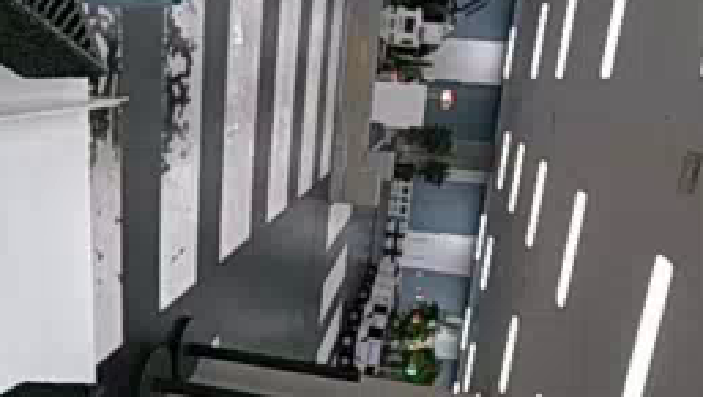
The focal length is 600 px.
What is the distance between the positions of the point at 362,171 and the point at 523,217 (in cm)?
336.1

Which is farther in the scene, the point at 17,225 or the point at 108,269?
the point at 108,269

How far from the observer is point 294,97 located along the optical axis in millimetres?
4482

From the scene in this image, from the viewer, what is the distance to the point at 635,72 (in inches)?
203.99

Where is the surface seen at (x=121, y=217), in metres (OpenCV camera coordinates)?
(-0.850, 0.071, 2.142)

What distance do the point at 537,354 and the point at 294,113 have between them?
436.1 centimetres

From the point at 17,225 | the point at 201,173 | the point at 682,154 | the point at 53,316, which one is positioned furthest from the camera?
the point at 682,154

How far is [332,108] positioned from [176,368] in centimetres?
391.8

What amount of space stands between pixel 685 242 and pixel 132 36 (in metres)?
3.407

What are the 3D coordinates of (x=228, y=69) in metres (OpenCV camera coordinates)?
(-0.639, -0.662, 3.063)

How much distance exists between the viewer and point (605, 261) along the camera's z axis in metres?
5.186

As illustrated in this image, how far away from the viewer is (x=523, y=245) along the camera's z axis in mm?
8870

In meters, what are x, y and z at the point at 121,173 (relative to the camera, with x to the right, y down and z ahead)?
(-0.834, -0.089, 2.109)

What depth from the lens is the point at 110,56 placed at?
6.383 feet

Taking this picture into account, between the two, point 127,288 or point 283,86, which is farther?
point 283,86

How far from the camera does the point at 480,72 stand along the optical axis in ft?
41.044

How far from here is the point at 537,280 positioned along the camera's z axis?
25.514ft

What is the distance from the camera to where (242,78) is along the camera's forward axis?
3.303 meters

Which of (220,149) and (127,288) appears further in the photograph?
(220,149)

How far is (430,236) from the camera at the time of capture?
12.848m

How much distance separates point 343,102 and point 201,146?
405.0 cm

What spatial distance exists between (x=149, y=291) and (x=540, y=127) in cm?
767.9

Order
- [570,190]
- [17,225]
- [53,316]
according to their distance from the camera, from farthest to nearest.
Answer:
[570,190] → [53,316] → [17,225]
